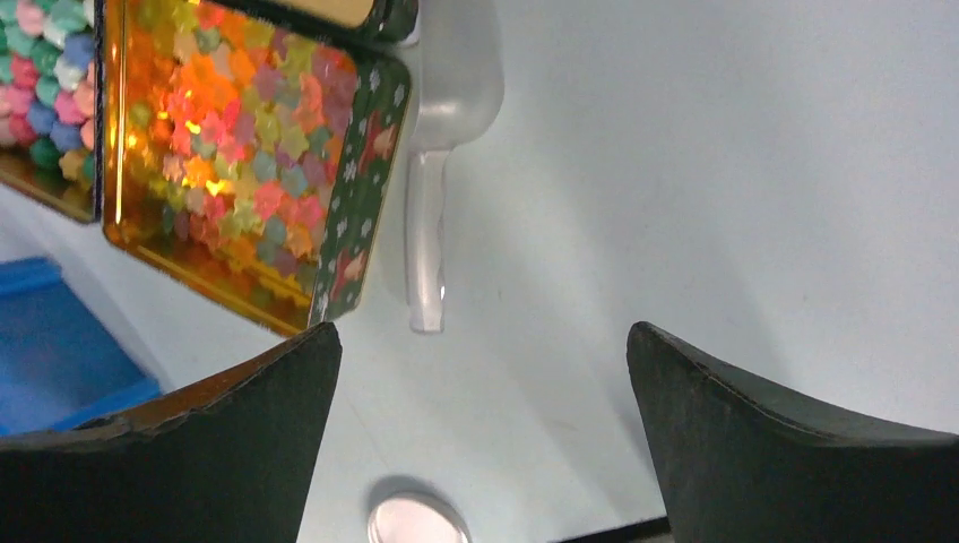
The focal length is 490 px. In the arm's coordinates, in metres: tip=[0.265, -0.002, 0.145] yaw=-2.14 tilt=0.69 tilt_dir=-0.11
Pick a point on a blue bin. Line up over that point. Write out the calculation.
Blue bin: at (50, 341)
Spot straight below the gripper: (570, 239)
Gap right in the image ≈ -0.408 m
Gap up in the image ≈ -0.099 m
Image right, in the arm's axes = (cos(yaw), sin(yaw)) = (cos(-2.14), sin(-2.14)) = (-0.539, -0.842)
Image up, in the arm's axes = (-sin(yaw), cos(yaw)) = (0.842, -0.539)
Move = gap right × image right + gap up × image up = -0.408 × (-0.539, -0.842) + (-0.099) × (0.842, -0.539) = (0.137, 0.397) m
New position = tip + move = (0.265, -0.002) + (0.137, 0.397) = (0.402, 0.395) m
Distance to move = √(0.137² + 0.397²) = 0.420 m
Lined up already (within 0.02 m)? 0.420 ≥ 0.02, so no
